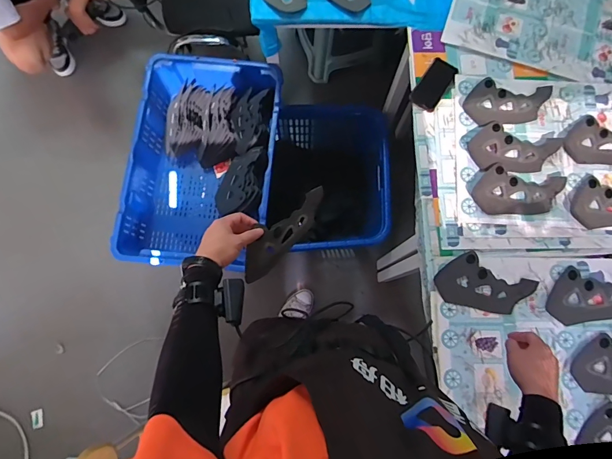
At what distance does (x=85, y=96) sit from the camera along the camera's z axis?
183.3cm

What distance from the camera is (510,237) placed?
92.1cm

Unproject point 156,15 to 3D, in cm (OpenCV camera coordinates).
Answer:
(-54.7, -78.6, 140.8)

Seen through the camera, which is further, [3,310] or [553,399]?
[3,310]

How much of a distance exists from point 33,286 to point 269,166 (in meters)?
1.234

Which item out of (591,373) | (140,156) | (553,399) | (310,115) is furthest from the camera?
(310,115)

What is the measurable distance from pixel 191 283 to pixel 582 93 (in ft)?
3.749

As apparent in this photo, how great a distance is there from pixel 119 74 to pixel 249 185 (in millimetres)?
1147

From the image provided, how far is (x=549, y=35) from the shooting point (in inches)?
41.60

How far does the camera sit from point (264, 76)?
1249 millimetres

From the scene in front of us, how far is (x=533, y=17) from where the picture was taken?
1070mm

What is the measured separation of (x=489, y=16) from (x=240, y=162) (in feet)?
2.803

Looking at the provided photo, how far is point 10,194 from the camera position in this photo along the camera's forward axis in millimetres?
1718

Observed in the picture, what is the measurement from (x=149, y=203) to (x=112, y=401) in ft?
2.904

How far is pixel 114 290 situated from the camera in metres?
1.713

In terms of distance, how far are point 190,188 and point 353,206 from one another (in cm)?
65.4

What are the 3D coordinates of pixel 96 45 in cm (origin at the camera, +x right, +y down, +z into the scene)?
(-105.6, -93.0, 194.1)

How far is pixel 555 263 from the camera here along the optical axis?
36.07 inches

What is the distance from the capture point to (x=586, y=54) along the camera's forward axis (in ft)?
3.468

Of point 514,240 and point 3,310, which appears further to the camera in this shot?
point 3,310

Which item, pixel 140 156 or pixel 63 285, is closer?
pixel 140 156

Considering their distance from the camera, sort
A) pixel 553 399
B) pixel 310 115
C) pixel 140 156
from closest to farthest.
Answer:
pixel 553 399, pixel 140 156, pixel 310 115

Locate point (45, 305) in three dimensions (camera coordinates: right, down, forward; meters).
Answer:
(-1.112, 0.325, 1.648)
